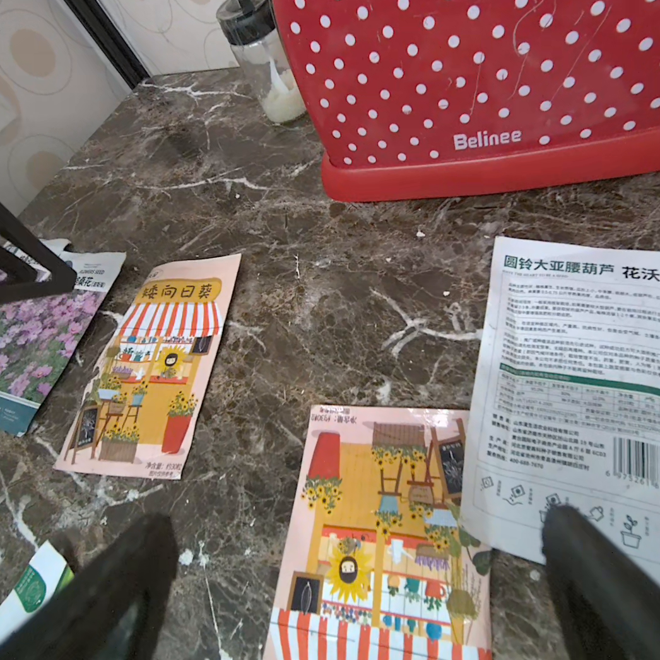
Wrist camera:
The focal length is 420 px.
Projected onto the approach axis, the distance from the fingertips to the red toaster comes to 21 cm.
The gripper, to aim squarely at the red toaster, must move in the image up.
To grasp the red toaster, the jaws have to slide right.
